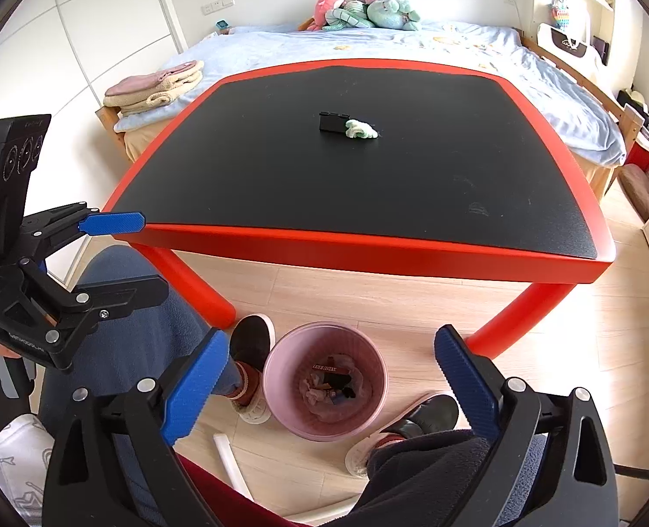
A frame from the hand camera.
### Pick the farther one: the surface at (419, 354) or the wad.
the surface at (419, 354)

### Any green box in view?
no

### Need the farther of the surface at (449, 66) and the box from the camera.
the surface at (449, 66)

